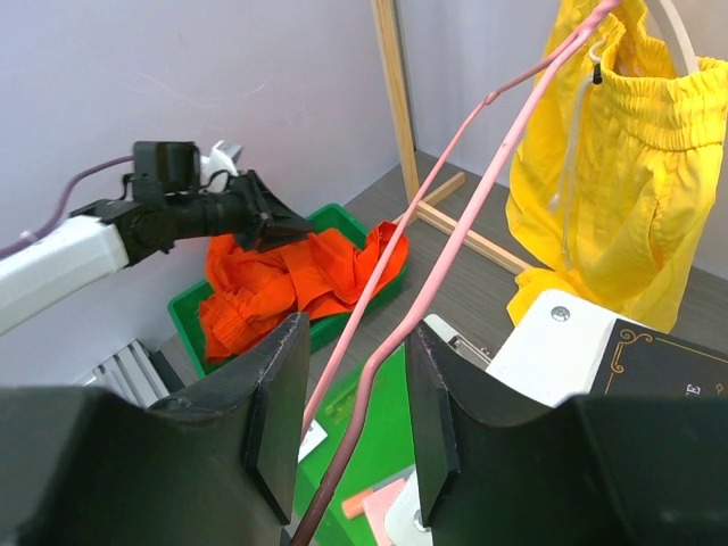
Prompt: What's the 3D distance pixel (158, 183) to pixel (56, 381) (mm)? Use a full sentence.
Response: Taking depth into account, pixel (158, 183) and pixel (56, 381) are 500 mm apart.

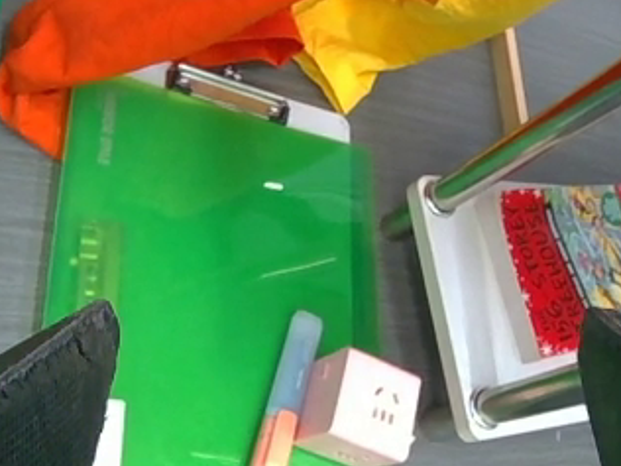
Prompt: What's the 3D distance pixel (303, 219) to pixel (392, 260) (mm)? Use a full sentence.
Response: Taking depth into account, pixel (303, 219) and pixel (392, 260) are 84 mm apart.

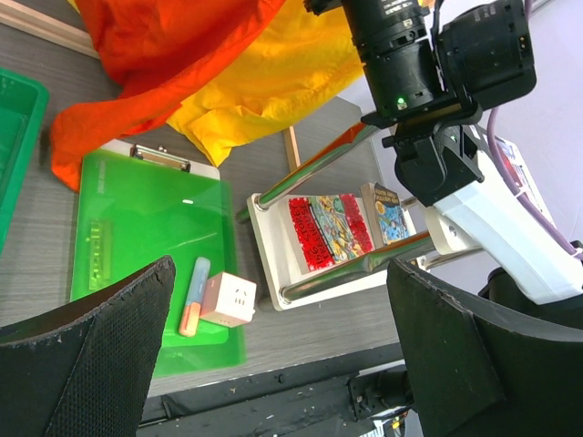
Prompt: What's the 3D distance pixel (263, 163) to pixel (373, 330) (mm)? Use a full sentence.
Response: Taking depth into account, pixel (263, 163) and pixel (373, 330) are 428 mm apart.

